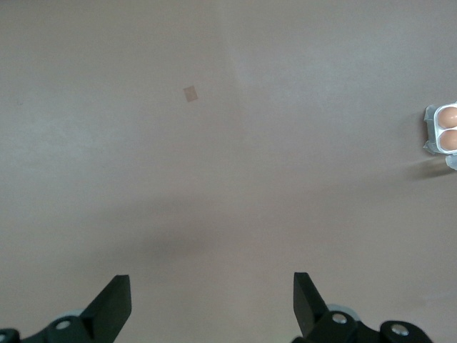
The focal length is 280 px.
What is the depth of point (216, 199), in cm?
61.5
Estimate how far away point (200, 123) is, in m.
0.59
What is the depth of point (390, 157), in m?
0.59
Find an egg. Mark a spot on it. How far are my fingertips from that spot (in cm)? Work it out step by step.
Where the fingertips would meet: at (213, 279), depth ≈ 16.4 cm
Egg: at (446, 119), depth ≈ 54.3 cm
Ahead = object depth − fingertip depth = 54.3 − 16.4 = 37.9 cm
Right of the fingertips ≈ 43.8 cm
Down from the fingertips ≈ -17.1 cm
Straight-line distance = √(ahead² + right² + down²) = √(37.9² + 43.8² + (-17.1)²) = 60.4 cm
